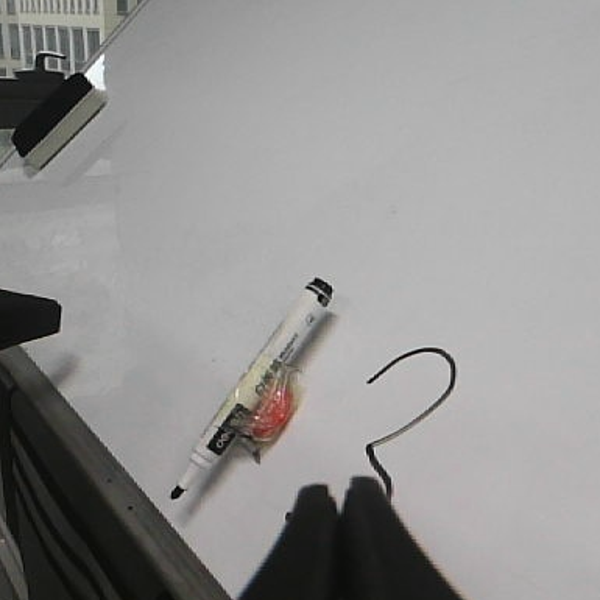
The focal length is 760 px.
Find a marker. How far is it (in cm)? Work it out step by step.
Position in the image: (293, 332)
Opposite edges: (175, 498), (327, 284)
Size in the image = √((327 - 175)² + (498 - 284)²) = 262 px
Real size ≈ 13.6 cm
Distance from the camera = focal length · real size / size in the image = 760 · 13.6 / 262 = 39.5 cm
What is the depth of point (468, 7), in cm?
52.4
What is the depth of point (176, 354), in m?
0.495
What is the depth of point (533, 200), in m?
0.389
